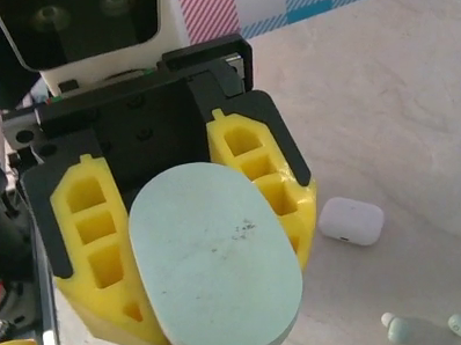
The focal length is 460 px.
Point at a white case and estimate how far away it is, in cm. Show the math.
Position in the image: (352, 221)
Opposite edges: (346, 241), (356, 200)
Apparent size = √((356 − 346)² + (241 − 200)²) = 42 px
Actual size ≈ 4.2 cm
Depth = focal length × actual size / apparent size = 460 × 4.2 / 42 = 46.0 cm
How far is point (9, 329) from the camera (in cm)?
42.5
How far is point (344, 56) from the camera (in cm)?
64.6
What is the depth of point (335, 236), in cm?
44.0
